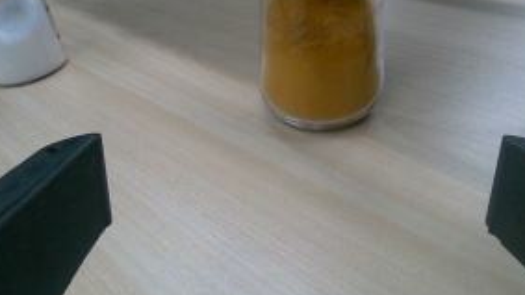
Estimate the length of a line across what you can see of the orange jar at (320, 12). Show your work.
True size ≈ 6.1 cm
Endpoints: (262, 12), (377, 12)
Apparent size = 377 − 262 = 115 px
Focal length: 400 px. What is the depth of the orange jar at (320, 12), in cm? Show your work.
Depth = focal length × true size ÷ apparent size = 400 × 6.1 ÷ 115 = 21.2 cm
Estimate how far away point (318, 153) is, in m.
0.220
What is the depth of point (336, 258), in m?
0.165
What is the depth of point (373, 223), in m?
0.178
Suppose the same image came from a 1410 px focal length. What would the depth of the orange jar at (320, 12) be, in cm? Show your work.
Depth = focal length × true size ÷ apparent size = 1410 × 6.1 ÷ 115 = 74.8 cm
